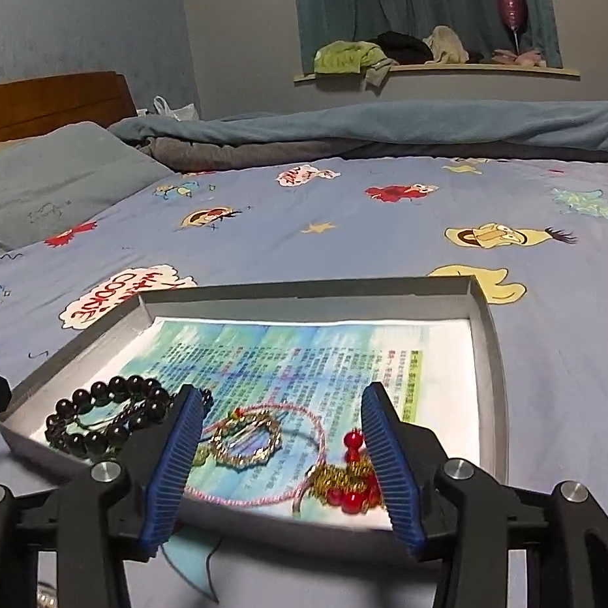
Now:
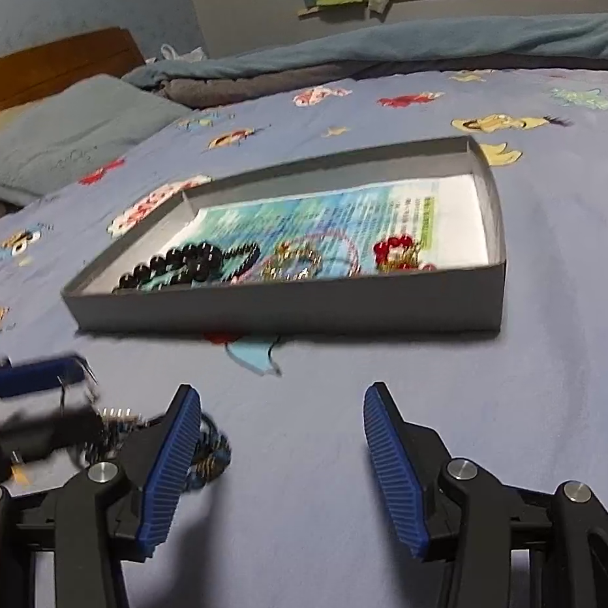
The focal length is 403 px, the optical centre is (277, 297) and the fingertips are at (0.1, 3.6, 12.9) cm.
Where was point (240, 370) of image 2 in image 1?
[173, 575]
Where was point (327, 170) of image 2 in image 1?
[302, 299]
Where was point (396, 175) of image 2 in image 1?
[381, 314]
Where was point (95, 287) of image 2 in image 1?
[29, 409]
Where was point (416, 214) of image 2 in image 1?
[400, 376]
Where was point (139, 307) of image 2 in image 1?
[71, 460]
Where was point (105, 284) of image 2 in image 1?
[40, 408]
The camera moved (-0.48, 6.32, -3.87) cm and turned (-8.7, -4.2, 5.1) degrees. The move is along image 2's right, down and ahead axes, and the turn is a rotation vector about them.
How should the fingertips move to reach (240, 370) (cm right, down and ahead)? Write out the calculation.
Match in image 1: (173, 575)
Lens distortion: too large to triangulate
Estimated depth: about 19.2 cm
Right of the camera = (x - centre x) * depth / focal length = (240 - 277) * 19.2 / 403 = -1.8 cm
Down from the camera = (y - centre y) * depth / focal length = (370 - 297) * 19.2 / 403 = 3.5 cm
From the fingertips = (right, down, depth) - fingertips = (-1.8, 3.5, 19.2) - (0.1, 3.6, 12.9) = (-1.9, -0.1, 6.3) cm
Between the fingers? no
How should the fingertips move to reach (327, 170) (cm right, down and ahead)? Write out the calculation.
Match in image 1: (302, 299)
Lens distortion: too large to triangulate
Estimated depth: about 33.7 cm
Right of the camera: about 4.4 cm
Down from the camera: about -11.1 cm
From the fingertips = (right, down, depth) - fingertips = (4.4, -11.1, 33.7) - (0.1, 3.6, 12.9) = (4.3, -14.7, 20.8) cm
Between the fingers? no
